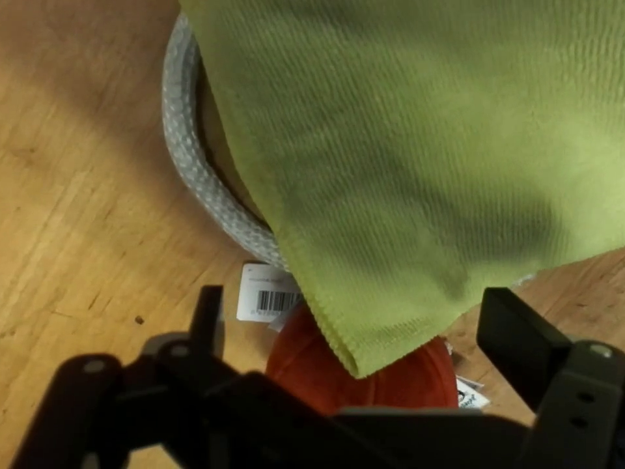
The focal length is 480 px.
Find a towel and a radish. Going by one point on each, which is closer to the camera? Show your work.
Towel: pixel (398, 162), depth ~ 15.3 cm
Radish: pixel (310, 380), depth ~ 18.1 cm
Compare the depths: 15.3 < 18.1
Closer: towel
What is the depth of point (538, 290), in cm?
23.3
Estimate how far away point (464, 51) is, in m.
0.139
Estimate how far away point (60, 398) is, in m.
0.096
